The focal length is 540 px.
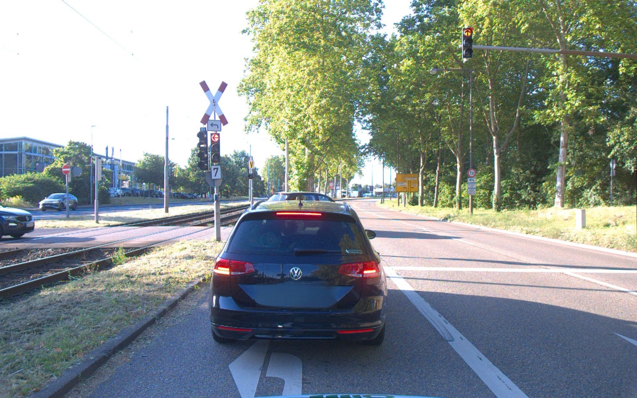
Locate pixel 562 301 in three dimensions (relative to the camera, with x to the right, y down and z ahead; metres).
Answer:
(3.63, 1.54, 8.14)

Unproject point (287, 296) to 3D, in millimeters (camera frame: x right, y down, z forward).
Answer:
(-317, 838, 4707)

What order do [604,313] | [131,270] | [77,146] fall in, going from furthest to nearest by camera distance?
1. [77,146]
2. [131,270]
3. [604,313]

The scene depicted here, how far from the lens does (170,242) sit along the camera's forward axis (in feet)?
54.6

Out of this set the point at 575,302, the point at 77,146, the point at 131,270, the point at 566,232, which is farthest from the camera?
the point at 77,146

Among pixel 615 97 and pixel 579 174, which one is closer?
pixel 579 174

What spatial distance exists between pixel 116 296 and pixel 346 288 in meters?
3.92

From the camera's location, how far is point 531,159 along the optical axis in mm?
50073

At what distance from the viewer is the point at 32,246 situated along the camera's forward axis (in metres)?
16.0

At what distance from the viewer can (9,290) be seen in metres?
9.16

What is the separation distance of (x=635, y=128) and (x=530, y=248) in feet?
53.8

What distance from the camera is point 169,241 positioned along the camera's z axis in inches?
661

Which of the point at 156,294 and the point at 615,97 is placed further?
the point at 615,97

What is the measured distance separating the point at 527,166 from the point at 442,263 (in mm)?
42070

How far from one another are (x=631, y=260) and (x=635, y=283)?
14.6 ft

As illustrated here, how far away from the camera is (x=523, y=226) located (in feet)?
82.1

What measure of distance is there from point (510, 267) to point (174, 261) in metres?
7.34

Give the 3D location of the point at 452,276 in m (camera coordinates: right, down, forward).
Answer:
(2.53, 1.51, 10.54)

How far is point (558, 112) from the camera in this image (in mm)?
29547

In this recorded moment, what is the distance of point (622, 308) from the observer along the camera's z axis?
7586 millimetres

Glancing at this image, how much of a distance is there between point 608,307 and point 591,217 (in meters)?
18.5

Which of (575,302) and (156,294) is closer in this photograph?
(156,294)

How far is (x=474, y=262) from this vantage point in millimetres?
12745
